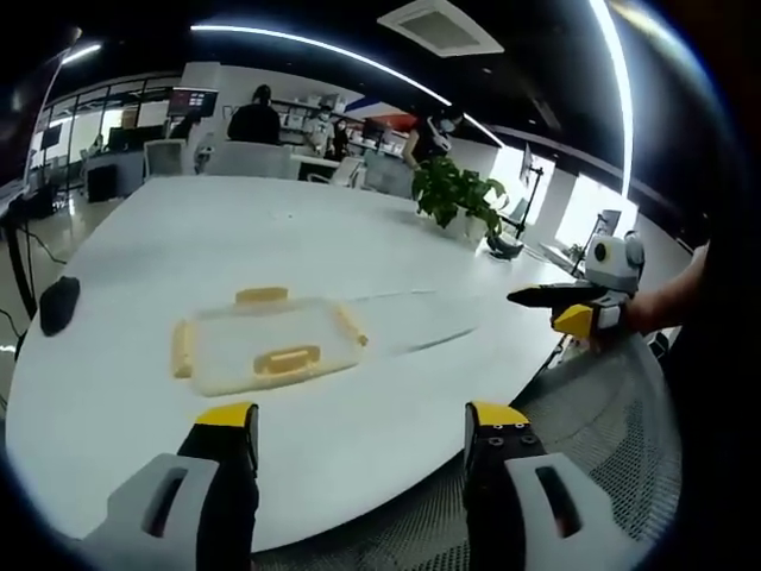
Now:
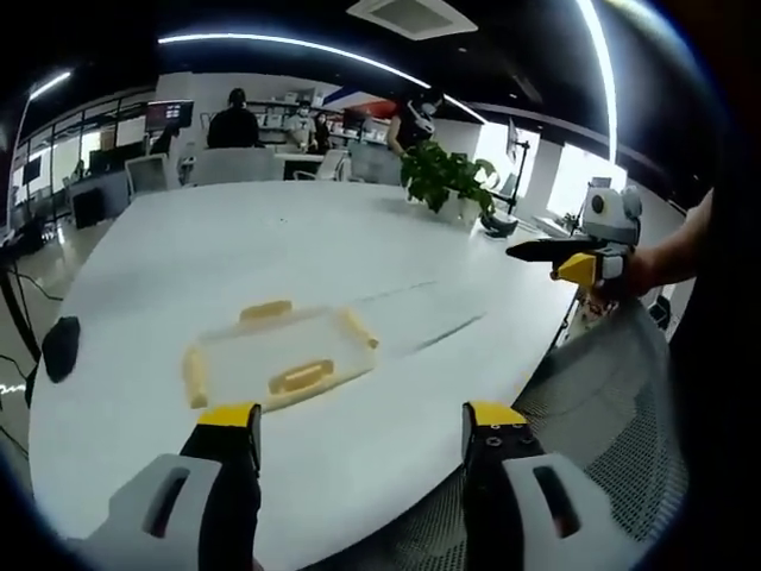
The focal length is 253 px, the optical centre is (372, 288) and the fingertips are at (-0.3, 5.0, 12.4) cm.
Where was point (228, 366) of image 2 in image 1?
[217, 342]
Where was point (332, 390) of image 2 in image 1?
[317, 379]
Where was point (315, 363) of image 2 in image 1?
[302, 348]
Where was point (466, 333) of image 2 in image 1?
[457, 344]
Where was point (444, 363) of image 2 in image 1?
[432, 369]
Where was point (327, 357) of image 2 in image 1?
[315, 343]
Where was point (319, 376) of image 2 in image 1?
[304, 362]
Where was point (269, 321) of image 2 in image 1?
[264, 306]
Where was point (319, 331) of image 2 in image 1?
[311, 321]
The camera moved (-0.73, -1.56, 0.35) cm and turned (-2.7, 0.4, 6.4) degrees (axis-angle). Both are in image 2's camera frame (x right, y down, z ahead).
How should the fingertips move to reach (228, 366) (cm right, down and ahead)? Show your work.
Match in image 1: (217, 342)
Lens distortion: too large to triangulate
Estimated depth ≈ 20.9 cm
Right of the camera ≈ -14.1 cm
Down from the camera ≈ 7.6 cm
From the fingertips = (right, down, depth) - fingertips = (-14.1, 7.6, 20.9) - (-0.3, 5.0, 12.4) = (-13.8, 2.6, 8.5) cm
Between the fingers? no
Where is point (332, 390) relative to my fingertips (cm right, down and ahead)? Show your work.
Match in image 1: (317, 379)
Lens distortion: too large to triangulate
Estimated depth ≈ 21.8 cm
Right of the camera ≈ -3.7 cm
Down from the camera ≈ 9.4 cm
From the fingertips = (right, down, depth) - fingertips = (-3.7, 9.4, 21.8) - (-0.3, 5.0, 12.4) = (-3.4, 4.4, 9.4) cm
Between the fingers? no
